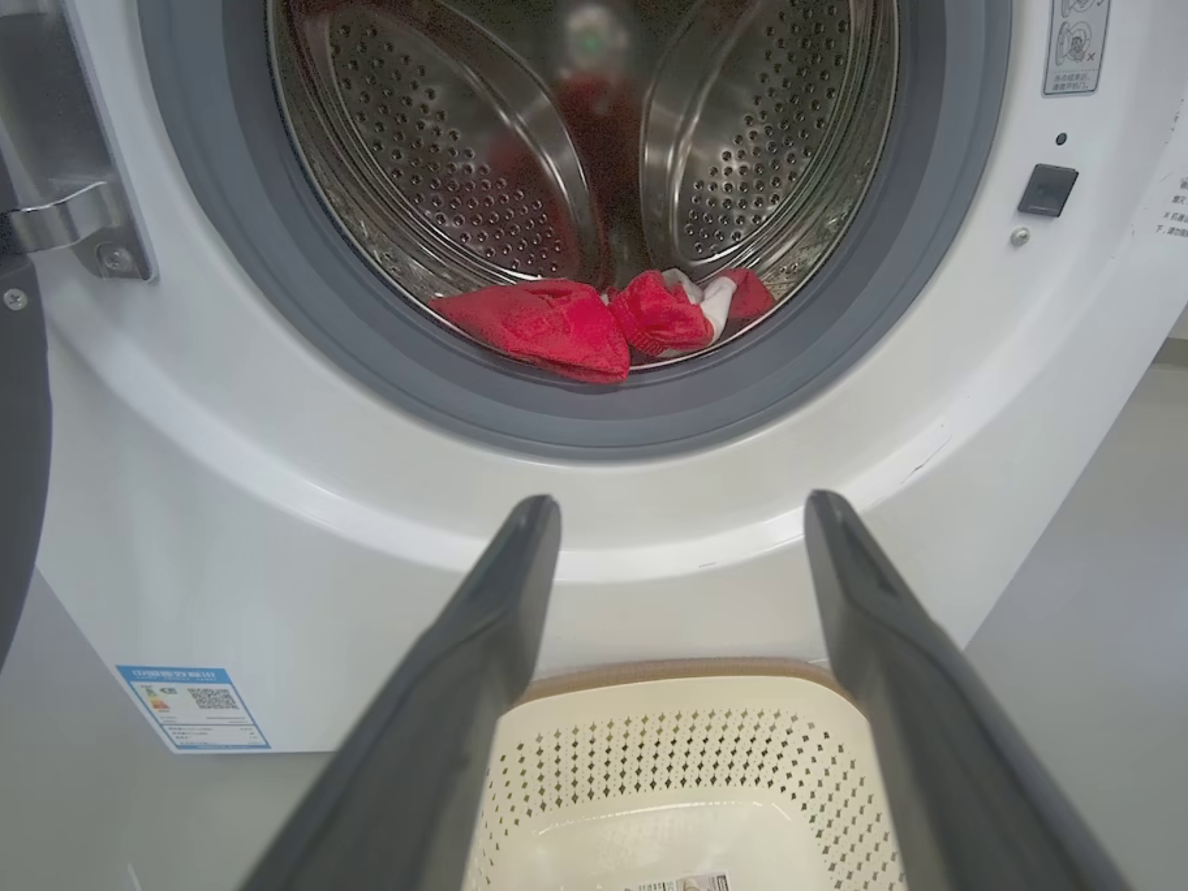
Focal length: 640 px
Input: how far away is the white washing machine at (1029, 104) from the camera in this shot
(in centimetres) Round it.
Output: 25 cm
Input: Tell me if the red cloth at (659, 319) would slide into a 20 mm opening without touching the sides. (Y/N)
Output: N
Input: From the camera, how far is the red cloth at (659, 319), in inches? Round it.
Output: 15 in
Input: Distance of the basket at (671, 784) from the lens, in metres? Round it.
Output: 0.49 m
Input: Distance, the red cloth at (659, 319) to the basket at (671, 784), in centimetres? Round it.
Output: 36 cm
